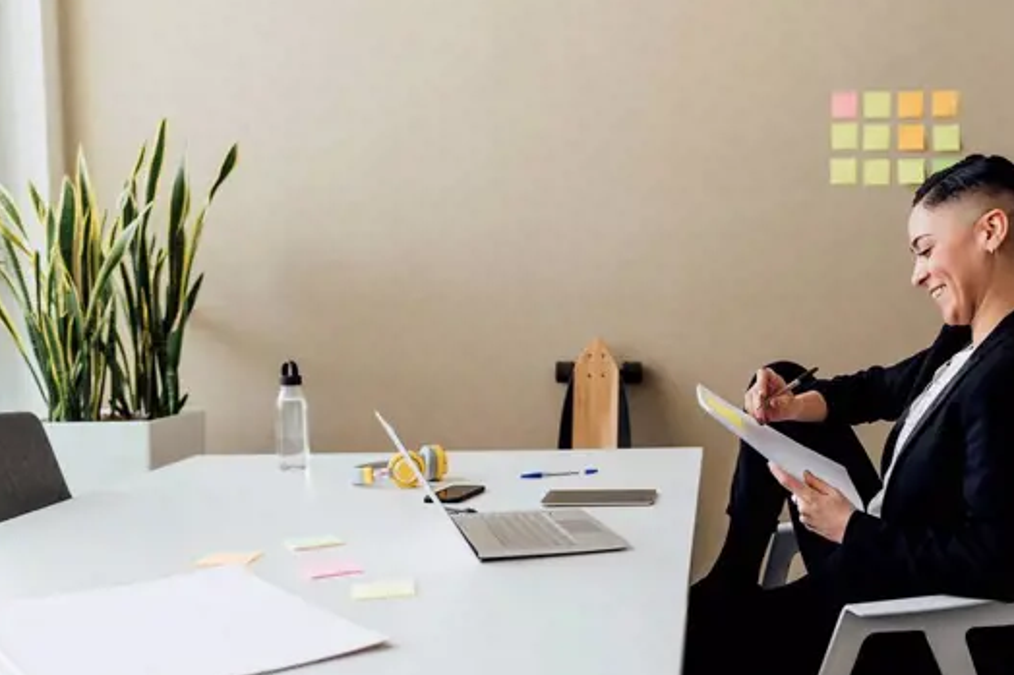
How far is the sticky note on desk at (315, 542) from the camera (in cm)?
158.4
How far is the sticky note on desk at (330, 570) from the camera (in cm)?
142.9
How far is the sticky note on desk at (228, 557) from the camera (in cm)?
147.8
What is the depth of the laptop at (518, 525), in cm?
160.4
